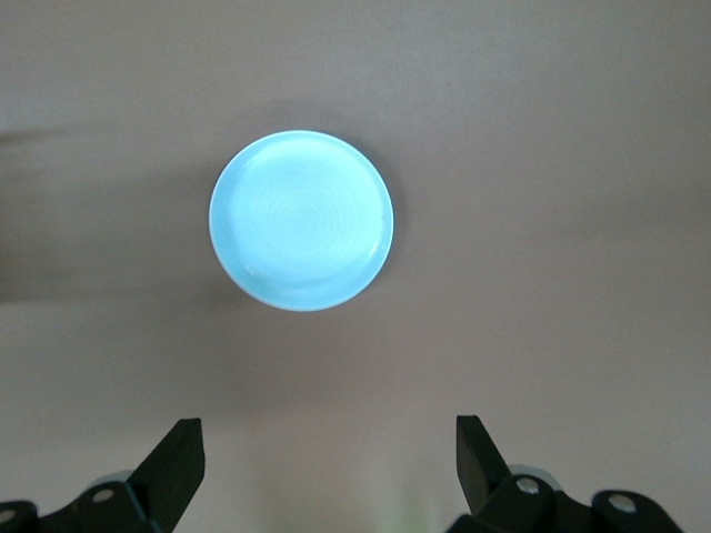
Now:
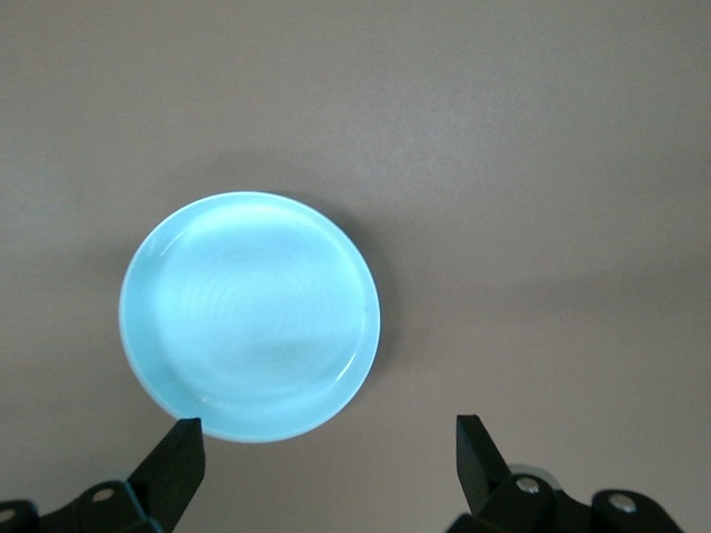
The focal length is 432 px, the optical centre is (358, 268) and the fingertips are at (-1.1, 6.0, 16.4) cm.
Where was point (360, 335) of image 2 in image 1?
[377, 237]
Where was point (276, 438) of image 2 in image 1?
[314, 306]
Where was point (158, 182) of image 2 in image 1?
[232, 122]
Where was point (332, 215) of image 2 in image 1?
[361, 148]
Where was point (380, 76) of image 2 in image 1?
[397, 42]
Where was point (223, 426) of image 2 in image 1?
[276, 299]
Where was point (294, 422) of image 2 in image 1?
[327, 297]
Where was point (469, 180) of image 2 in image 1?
[460, 123]
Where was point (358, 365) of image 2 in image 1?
[375, 259]
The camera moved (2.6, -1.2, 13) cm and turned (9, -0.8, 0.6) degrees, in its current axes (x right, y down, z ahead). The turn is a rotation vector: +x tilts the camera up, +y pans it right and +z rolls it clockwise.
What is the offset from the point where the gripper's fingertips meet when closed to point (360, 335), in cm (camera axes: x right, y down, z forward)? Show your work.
In image 1: (377, 237)
Lens distortion: small
Corrected for the turn = (377, 237) rotated by (-9, 0.8, -0.6) degrees = (383, 305)
Parallax in y = 305 − 335 = -30 px
Pixels from centre = 305 − 268 = 37 px
Depth = (focal length × move down − pixels from centre × move ahead) / parallax = (432 × (-1.2) − 37 × 13) / (-30) = (-518.4 − 481) / (-30) = -999.4 / (-30) = 33.3 cm
Right of the camera = (x − centre x) × depth / focal length = (360 − 358) × 33.3 / 432 = 0.2 cm
Down from the camera = (y − centre y) × depth / focal length = (335 − 268) × 33.3 / 432 = 5.2 cm
From the fingertips = (right, down, depth) − fingertips = (0.2, 5.2, 33.3) − (-1.1, 6.0, 16.4) = (1.3, -0.8, 16.9) cm
Is that point where the fingertips would close? no
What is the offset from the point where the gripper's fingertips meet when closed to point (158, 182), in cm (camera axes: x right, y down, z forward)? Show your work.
In image 1: (232, 122)
Lens distortion: small
Corrected for the turn = (232, 122) rotated by (-9, 0.8, -0.6) degrees = (242, 196)
Parallax in x = 242 − 158 = 84 px
Pixels from centre = 242 − 358 = -116 px
Depth = (focal length × move right − pixels from centre × move ahead) / parallax = (432 × 2.6 − (-116) × 13) / 84 = (1123.2 − (-1508)) / 84 = 2631.2 / 84 = 31.3 cm
Right of the camera = (x − centre x) × depth / focal length = (158 − 358) × 31.3 / 432 = -14.5 cm
Down from the camera = (y − centre y) × depth / focal length = (182 − 268) × 31.3 / 432 = -6.2 cm
From the fingertips = (right, down, depth) − fingertips = (-14.5, -6.2, 31.3) − (-1.1, 6.0, 16.4) = (-13.4, -12.2, 14.9) cm
Is that point where the fingertips would close? no
